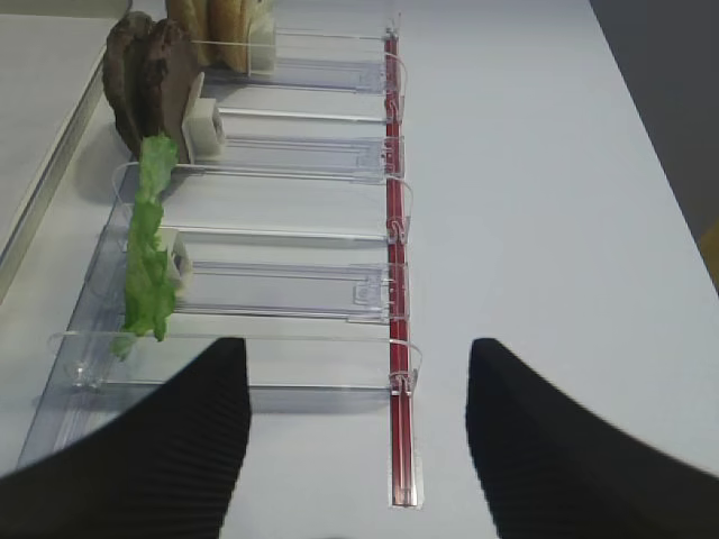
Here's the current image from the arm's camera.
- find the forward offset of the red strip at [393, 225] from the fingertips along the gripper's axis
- That'd be 243 millimeters.
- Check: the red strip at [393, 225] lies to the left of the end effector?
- nope
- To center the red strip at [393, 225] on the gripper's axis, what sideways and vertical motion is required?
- You'd move 23 millimeters to the right and 50 millimeters down.
